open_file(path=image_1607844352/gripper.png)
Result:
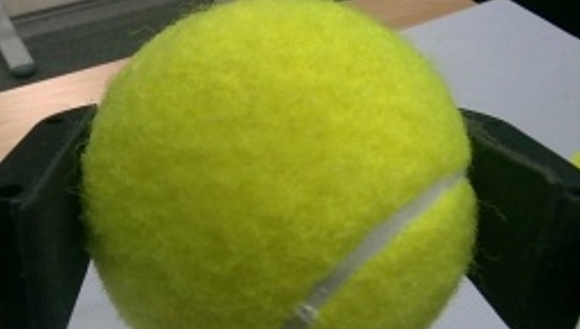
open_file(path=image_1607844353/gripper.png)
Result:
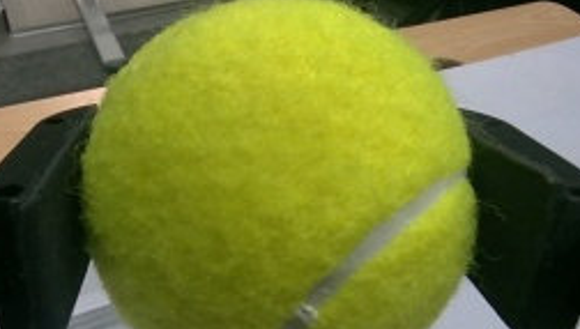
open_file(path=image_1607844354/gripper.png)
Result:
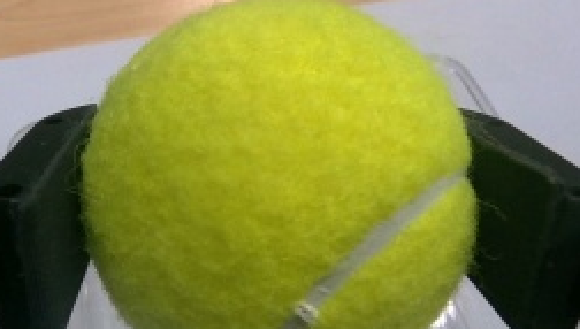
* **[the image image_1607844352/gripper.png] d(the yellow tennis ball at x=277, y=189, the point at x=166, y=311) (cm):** 2.8
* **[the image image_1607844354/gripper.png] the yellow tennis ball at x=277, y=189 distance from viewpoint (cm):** 6.9
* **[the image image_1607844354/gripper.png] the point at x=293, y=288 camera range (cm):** 7.1
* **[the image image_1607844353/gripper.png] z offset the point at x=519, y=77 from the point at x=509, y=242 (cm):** 40.4
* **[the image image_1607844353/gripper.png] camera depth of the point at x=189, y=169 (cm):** 7.3
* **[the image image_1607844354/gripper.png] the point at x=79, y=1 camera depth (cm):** 33.4
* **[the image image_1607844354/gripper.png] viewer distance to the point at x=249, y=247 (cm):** 7.0
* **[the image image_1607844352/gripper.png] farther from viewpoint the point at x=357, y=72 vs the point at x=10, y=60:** point at x=10, y=60
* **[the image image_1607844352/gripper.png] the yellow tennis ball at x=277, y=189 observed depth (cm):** 7.1
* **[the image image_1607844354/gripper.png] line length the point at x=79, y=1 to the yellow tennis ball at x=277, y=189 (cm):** 32.3
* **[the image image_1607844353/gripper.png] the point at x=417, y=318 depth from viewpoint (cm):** 8.1
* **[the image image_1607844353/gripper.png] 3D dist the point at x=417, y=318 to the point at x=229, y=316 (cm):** 3.0
